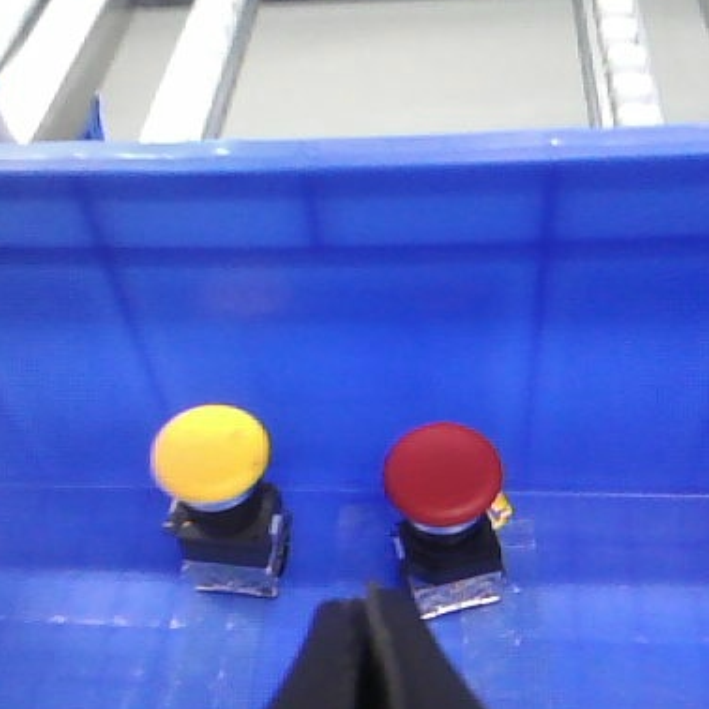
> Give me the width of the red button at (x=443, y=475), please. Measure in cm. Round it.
It's about 4 cm across.
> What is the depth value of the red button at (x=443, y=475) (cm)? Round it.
Depth: 30 cm.
